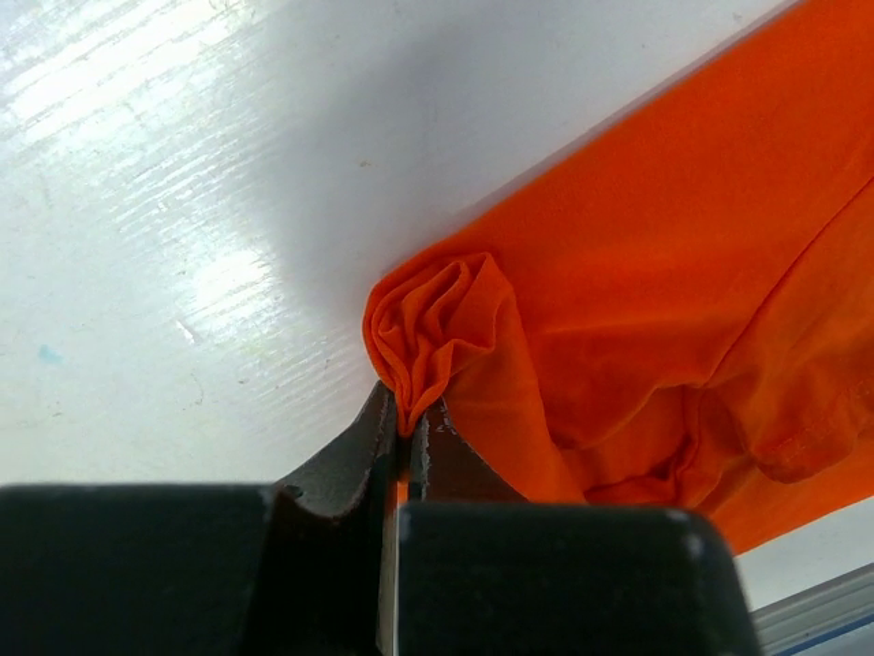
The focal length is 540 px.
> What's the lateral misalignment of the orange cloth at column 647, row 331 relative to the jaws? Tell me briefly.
Should be 0.071 metres right.
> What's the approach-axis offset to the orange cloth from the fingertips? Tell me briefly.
Approx. 0.024 metres.
